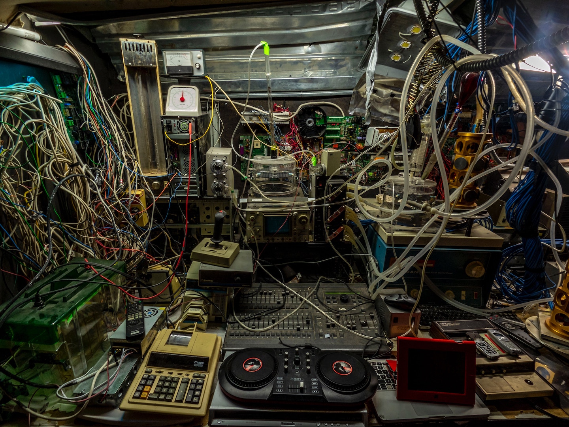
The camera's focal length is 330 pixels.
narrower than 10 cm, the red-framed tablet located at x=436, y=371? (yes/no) no
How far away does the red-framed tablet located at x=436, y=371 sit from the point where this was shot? Looks like 78 cm.
